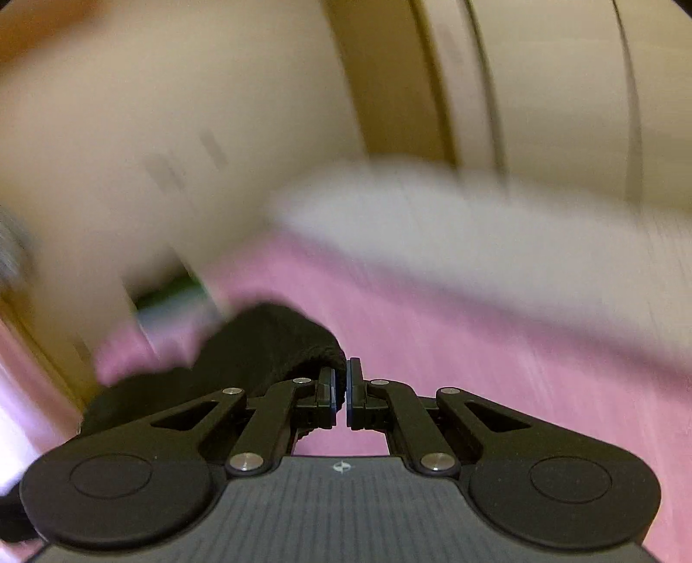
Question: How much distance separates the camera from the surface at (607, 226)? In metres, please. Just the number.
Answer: 0.734

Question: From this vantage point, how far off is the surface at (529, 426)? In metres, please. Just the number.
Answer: 0.065

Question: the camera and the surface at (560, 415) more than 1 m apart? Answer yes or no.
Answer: No.

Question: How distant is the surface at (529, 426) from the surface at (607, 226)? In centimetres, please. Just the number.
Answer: 103.2

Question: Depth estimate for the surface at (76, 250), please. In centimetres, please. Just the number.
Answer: 135.8

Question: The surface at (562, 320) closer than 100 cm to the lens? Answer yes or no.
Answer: Yes.

